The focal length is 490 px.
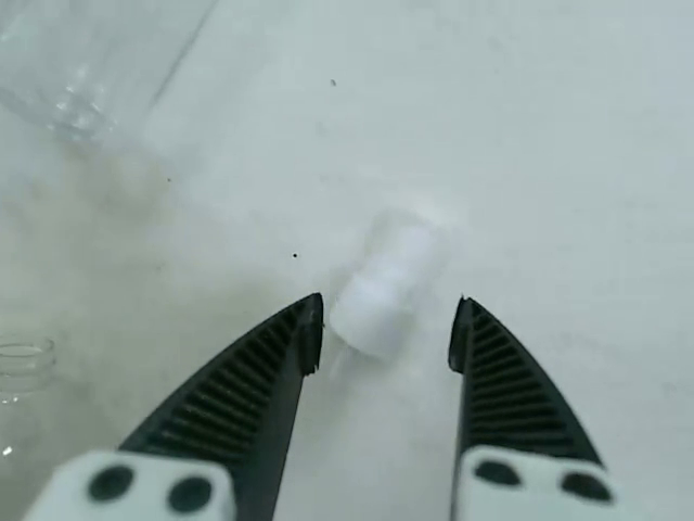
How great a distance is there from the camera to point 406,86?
0.505 feet

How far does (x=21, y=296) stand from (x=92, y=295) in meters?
0.028

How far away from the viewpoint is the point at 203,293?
0.561 ft

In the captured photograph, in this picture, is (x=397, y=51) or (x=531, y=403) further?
(x=397, y=51)

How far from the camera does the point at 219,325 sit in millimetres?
172

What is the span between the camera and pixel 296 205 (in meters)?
0.163

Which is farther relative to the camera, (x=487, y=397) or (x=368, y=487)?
(x=368, y=487)

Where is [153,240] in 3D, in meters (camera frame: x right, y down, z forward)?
(-0.070, -0.007, 0.170)

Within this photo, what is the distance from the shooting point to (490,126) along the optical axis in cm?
15.3

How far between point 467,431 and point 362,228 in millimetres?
86

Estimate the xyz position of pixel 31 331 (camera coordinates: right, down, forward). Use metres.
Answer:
(-0.119, 0.026, 0.179)

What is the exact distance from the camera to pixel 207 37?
157 millimetres

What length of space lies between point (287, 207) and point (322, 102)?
0.036 meters

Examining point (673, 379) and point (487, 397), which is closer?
point (487, 397)

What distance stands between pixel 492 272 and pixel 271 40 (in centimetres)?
10.3

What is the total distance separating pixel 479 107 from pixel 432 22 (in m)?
0.030

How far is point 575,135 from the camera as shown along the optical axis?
0.496 ft

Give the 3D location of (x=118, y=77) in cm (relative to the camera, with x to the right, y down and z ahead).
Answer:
(-7.9, -6.0, 16.2)

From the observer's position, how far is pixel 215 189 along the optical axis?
0.165 metres

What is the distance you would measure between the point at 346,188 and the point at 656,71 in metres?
0.099

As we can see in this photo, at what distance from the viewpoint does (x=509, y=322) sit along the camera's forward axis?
0.162m
